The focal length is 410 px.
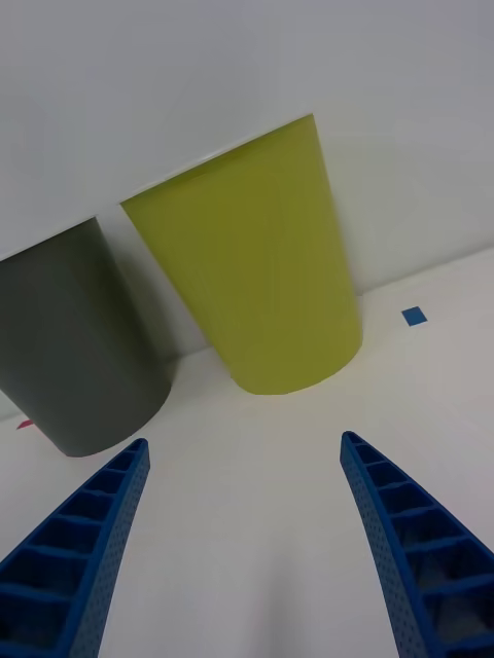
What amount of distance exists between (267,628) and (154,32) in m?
0.52

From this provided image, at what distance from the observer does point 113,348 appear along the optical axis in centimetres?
43.6

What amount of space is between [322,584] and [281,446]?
0.412 feet

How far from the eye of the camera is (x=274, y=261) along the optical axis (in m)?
0.35

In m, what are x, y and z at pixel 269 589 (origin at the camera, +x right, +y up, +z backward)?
(0.014, -0.156, -0.240)

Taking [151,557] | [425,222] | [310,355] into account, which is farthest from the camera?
[425,222]

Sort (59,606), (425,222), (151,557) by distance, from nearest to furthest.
(59,606) < (151,557) < (425,222)

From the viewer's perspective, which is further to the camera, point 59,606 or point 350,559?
point 350,559

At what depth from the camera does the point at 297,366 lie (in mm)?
397

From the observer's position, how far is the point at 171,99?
44.5cm

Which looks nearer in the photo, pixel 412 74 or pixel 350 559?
pixel 350 559

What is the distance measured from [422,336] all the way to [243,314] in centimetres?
18.3

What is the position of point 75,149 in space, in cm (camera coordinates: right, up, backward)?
(-20.1, 21.4, -47.4)

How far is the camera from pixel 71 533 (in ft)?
0.36

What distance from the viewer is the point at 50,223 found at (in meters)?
0.52

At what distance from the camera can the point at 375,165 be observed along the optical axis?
1.558 feet

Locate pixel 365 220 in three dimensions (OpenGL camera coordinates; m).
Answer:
(0.152, 0.138, -0.508)

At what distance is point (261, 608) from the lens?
232 millimetres

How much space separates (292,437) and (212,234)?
0.610 feet

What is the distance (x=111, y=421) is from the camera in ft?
1.47

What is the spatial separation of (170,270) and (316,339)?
15.4cm

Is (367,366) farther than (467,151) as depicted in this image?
No

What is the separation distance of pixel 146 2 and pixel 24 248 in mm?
279
